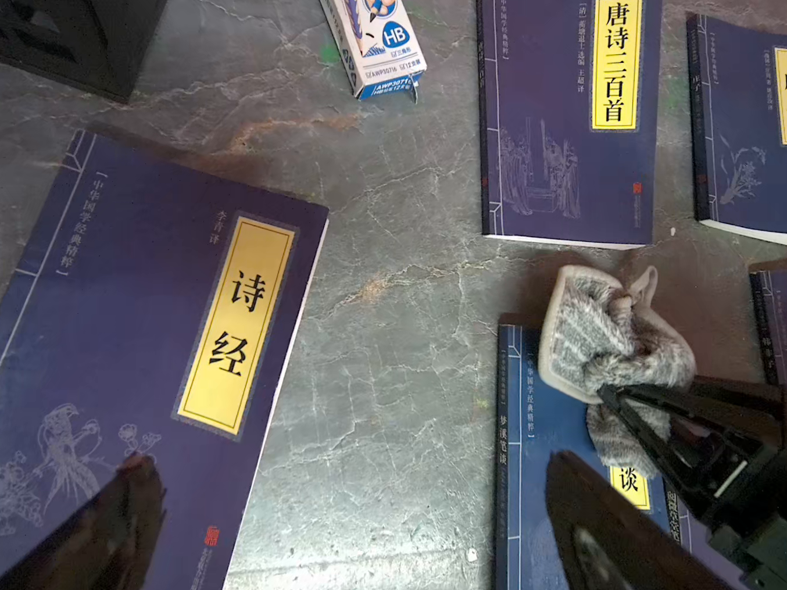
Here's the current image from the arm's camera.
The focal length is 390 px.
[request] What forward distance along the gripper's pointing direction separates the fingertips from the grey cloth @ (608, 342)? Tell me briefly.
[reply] The grey cloth: 5.2 in.
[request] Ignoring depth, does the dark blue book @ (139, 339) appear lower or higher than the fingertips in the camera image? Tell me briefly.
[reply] The dark blue book @ (139, 339) is higher in the camera image.
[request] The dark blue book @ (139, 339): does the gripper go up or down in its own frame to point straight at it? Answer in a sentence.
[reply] It's down in the gripper's frame.
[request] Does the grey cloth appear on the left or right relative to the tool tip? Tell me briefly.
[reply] Going by the photo, right.
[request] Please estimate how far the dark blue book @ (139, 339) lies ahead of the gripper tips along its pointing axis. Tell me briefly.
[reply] About 3.2 in along the axis.
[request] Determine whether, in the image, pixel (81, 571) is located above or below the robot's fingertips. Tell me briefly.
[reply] Pixel (81, 571) appears below the robot's fingertips in the image.
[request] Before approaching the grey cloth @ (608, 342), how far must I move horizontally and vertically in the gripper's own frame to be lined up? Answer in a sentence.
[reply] Move the gripper 6.2 in to the right and 2.7 in down.
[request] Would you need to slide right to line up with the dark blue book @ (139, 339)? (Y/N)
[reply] N
